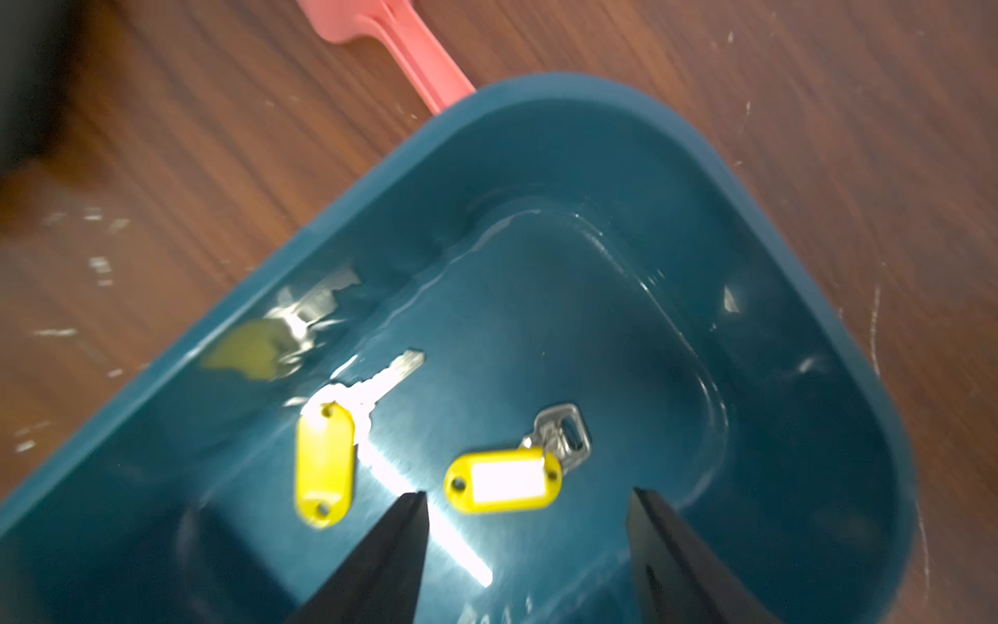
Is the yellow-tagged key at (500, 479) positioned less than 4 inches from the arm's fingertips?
Yes
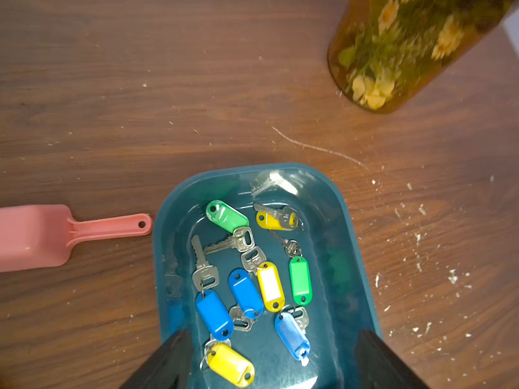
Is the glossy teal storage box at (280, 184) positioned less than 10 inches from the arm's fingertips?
Yes
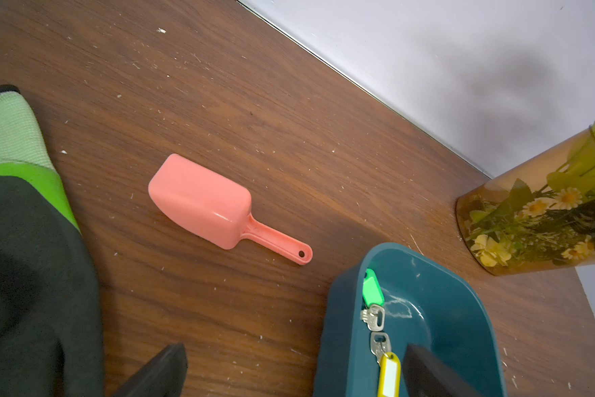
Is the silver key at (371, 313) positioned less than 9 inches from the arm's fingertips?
Yes
